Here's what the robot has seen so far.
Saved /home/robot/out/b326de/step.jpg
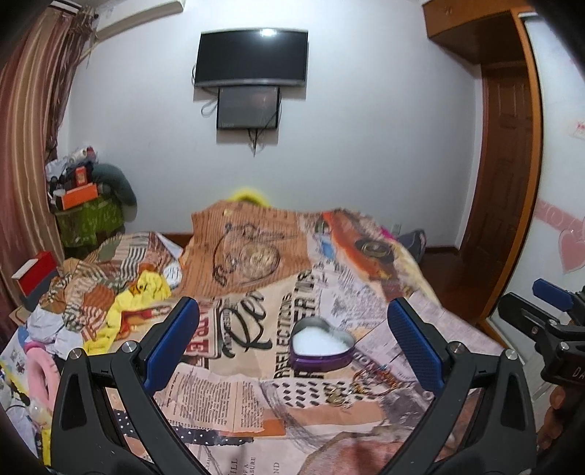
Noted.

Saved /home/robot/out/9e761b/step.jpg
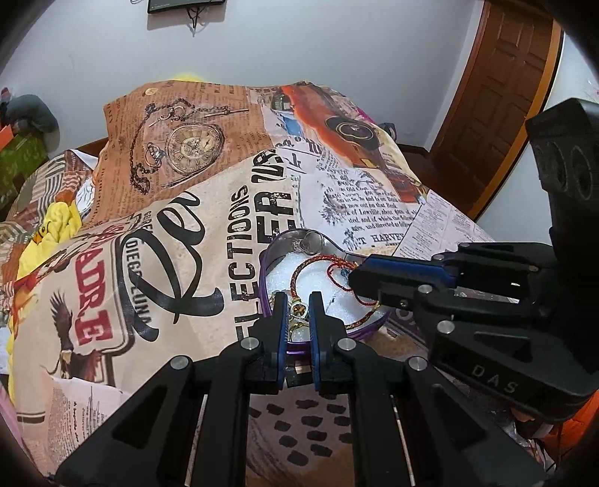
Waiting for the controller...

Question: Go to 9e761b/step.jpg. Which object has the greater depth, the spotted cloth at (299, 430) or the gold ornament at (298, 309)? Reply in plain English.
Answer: The gold ornament is the farther one.

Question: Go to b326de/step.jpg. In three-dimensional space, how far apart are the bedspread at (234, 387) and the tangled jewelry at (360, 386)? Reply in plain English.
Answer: About 16.8 cm, straight-line.

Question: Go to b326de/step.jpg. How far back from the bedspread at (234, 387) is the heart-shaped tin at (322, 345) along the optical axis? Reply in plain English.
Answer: That's about 7.0 cm.

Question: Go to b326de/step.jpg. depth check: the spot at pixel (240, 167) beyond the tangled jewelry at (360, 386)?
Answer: Yes.

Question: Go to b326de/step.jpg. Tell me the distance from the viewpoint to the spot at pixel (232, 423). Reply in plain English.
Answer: About 18.5 cm.

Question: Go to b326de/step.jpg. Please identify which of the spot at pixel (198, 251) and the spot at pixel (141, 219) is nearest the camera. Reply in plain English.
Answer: The spot at pixel (198, 251) is the nearer one.

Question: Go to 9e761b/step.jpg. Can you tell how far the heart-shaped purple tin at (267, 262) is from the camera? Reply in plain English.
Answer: Approximately 16.2 cm.

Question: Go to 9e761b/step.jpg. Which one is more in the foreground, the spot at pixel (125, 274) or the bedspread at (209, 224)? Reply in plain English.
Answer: Pretty sure it's the spot at pixel (125, 274).

